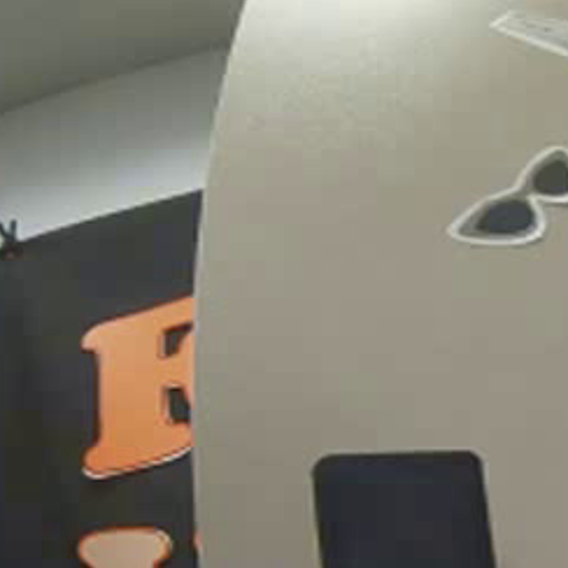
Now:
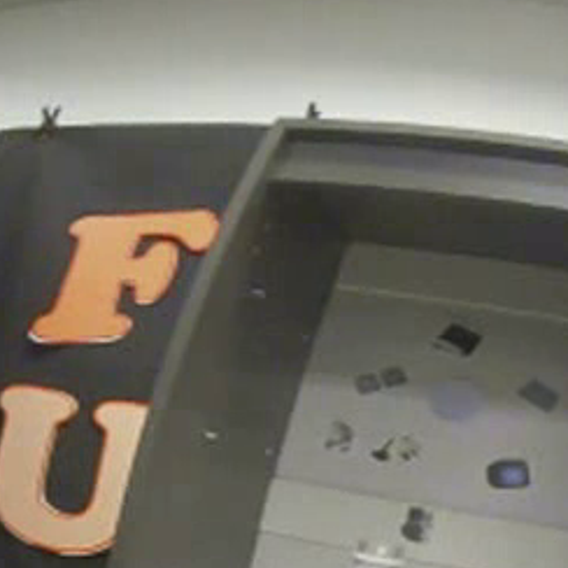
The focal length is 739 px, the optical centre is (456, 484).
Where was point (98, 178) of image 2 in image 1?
[90, 284]
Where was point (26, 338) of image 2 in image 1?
[82, 476]
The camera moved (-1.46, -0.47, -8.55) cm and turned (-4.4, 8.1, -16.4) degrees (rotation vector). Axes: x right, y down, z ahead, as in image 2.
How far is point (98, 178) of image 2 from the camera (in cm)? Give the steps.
Same point in image 1: (90, 284)
Lens distortion: too large to triangulate
Depth by eye: about 116.4 cm
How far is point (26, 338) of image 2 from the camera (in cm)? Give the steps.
Same point in image 1: (82, 476)
Lens distortion: too large to triangulate
Depth by eye: about 112.5 cm
